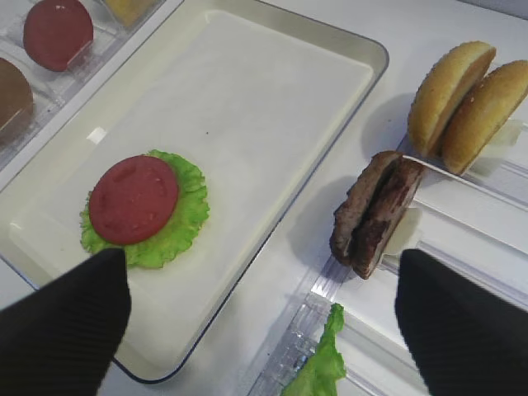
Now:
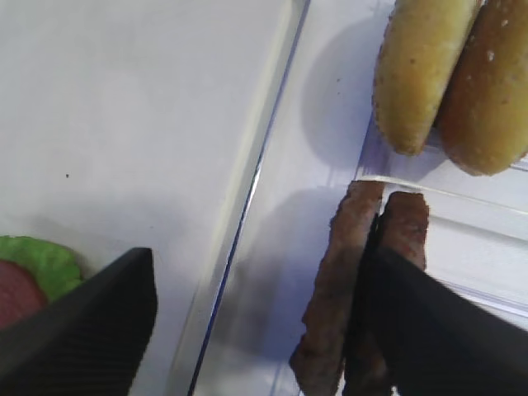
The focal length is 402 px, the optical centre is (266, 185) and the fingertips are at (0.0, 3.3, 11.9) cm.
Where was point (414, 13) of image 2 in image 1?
[437, 70]
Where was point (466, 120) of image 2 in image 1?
[454, 131]
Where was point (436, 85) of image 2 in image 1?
[441, 104]
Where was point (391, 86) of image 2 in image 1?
[419, 103]
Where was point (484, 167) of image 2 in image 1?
[460, 156]
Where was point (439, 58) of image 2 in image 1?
[445, 90]
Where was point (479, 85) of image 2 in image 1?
[464, 113]
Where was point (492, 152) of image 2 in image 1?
[464, 145]
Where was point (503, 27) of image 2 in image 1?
[481, 87]
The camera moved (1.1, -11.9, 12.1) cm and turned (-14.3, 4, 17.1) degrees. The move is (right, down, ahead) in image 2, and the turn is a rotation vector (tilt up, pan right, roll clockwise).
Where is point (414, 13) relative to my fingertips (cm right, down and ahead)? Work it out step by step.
In image 1: (437, 70)
Lens distortion: small
Without the rotation = (437, 70) rotated by (14.3, -4, -17.1) degrees = (364, -92)
Parallax in y = -92 - 13 = -105 px
Pixels from centre = -92 - 185 = -277 px
Depth = (focal length × move down - pixels from centre × move ahead) / parallax = (402 × (-11.9) - (-277) × 12.1) / (-105) = (-4783.8 - (-3351.7)) / (-105) = -1432.1 / (-105) = 13.6 cm
Right of the camera = (x - centre x) × depth / focal length = (414 - 266) × 13.6 / 402 = 5.0 cm
Down from the camera = (y - centre y) × depth / focal length = (13 - 185) × 13.6 / 402 = -5.8 cm
From the fingertips = (right, down, depth) - fingertips = (5.0, -5.8, 13.6) - (0.0, 3.3, 11.9) = (5.0, -9.1, 1.7) cm
Between the fingers? no
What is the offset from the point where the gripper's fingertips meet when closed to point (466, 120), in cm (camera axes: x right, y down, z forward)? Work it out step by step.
In image 1: (454, 131)
Lens distortion: small
Without the rotation = (454, 131) rotated by (14.3, -4, -17.1) degrees = (395, -26)
Parallax in y = -26 - 120 = -146 px
Pixels from centre = -26 - 185 = -211 px
Depth = (focal length × move down - pixels from centre × move ahead) / parallax = (402 × (-11.9) - (-211) × 12.1) / (-146) = (-4783.8 - (-2553.1)) / (-146) = -2230.7 / (-146) = 15.3 cm
Right of the camera = (x - centre x) × depth / focal length = (466 - 266) × 15.3 / 402 = 7.6 cm
Down from the camera = (y - centre y) × depth / focal length = (120 - 185) × 15.3 / 402 = -2.5 cm
From the fingertips = (right, down, depth) - fingertips = (7.6, -2.5, 15.3) - (0.0, 3.3, 11.9) = (7.6, -5.8, 3.4) cm
Between the fingers? no
